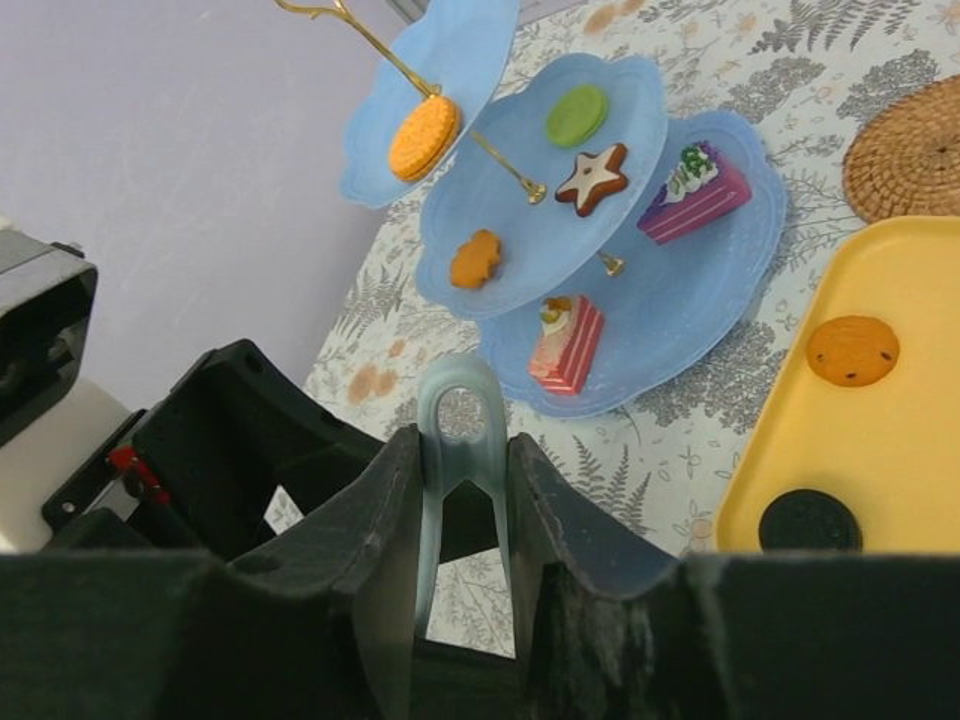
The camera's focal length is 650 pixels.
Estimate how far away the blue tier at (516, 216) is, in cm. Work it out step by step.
True size ≈ 19.8 cm
Endpoints: (443, 305), (647, 59)
Size in pixels = √((647 − 443)² + (305 − 59)²) = 320 px
Depth = focal length × true size ÷ size in pixels = 650 × 19.8 ÷ 320 = 40.2 cm
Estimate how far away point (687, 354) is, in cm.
40.2
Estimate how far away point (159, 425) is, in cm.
18.4
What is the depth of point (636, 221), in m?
0.493
